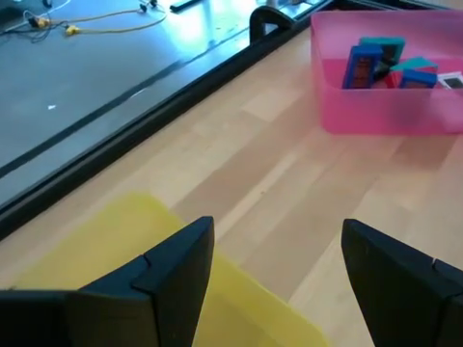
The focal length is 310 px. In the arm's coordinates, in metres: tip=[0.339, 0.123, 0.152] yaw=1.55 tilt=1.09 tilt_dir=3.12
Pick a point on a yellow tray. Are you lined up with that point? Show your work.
Yellow tray: at (248, 318)
Spot straight below the gripper: below the picture
Gap right in the picture ≈ -0.010 m
Gap up in the picture ≈ 0.022 m
Picture right, in the arm's axes = (cos(yaw), sin(yaw)) = (cos(1.55), sin(1.55)) = (0.021, 1.000)
Picture up, in the arm's axes = (-sin(yaw), cos(yaw)) = (-1.000, 0.021)
Move = gap right × picture right + gap up × picture up = -0.010 × (0.021, 1.000) + 0.022 × (-1.000, 0.021) = (-0.022, -0.010) m
Target = tip + move = (0.339, 0.123) + (-0.022, -0.010) = (0.317, 0.113) m
Length of the move = √((-0.022)² + (-0.010)²) = 0.024 m
Lined up (within 0.02 m)? 0.024 ≥ 0.02, so no
